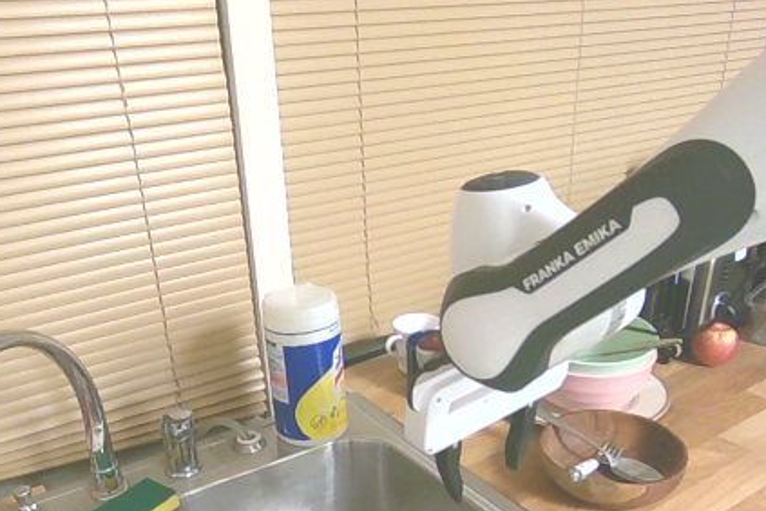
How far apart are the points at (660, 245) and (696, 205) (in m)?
0.030
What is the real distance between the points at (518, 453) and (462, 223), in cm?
30.1
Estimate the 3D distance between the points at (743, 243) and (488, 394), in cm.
32.8
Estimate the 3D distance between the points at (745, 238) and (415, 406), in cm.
34.2
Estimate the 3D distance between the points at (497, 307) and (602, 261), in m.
0.087
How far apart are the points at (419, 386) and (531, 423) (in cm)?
18.2
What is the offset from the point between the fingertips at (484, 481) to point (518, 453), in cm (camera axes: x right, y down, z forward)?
3.8, -3.1, -0.3
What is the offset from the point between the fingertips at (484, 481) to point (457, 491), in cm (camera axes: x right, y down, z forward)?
-3.8, 0.4, -3.9
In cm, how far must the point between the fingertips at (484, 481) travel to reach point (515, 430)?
6.7
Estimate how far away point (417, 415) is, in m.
0.688
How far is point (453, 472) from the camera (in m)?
0.746
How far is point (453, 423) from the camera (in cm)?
70.1
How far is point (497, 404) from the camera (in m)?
0.726
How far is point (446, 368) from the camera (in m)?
0.685
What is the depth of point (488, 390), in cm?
71.3
